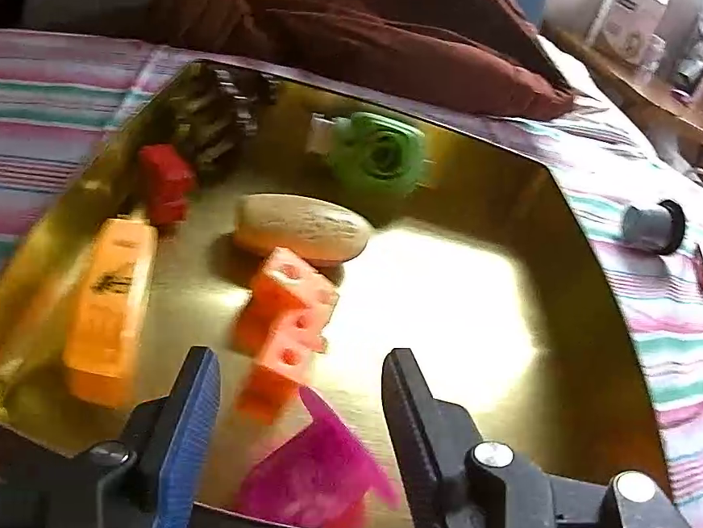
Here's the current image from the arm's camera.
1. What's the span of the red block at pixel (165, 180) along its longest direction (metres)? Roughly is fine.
I'd guess 0.04 metres.
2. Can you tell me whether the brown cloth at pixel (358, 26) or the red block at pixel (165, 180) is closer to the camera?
The red block, I think.
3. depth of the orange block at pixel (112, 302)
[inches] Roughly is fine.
Somewhere near 7 inches.
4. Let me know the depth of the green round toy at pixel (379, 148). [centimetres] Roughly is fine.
Depth: 31 centimetres.
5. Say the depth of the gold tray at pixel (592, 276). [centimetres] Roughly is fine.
Roughly 25 centimetres.
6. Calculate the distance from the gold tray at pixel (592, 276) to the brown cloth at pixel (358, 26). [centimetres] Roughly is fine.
It's about 34 centimetres.
